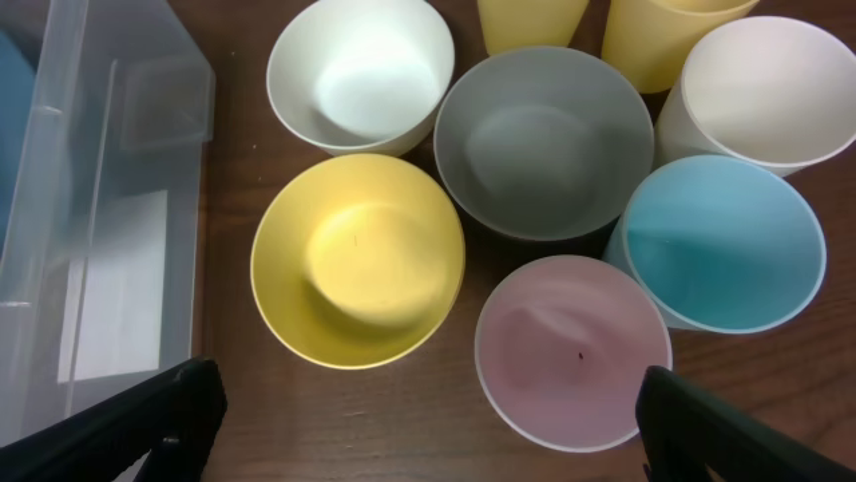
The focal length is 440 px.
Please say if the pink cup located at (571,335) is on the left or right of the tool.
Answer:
Right
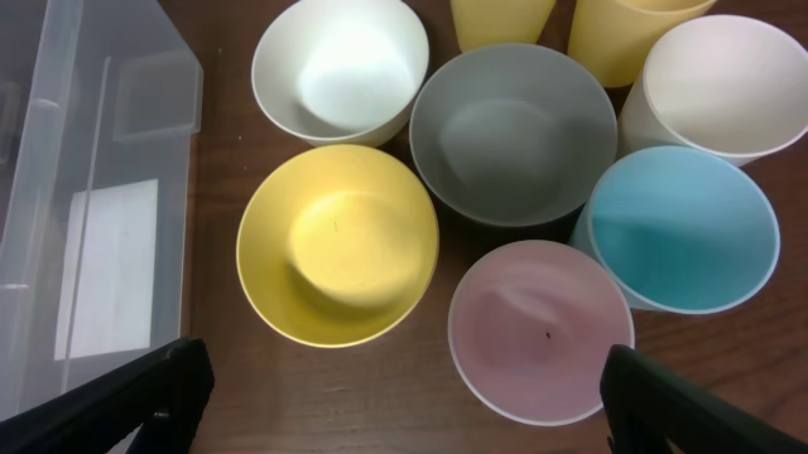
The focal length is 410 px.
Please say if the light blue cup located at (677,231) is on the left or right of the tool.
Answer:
Right
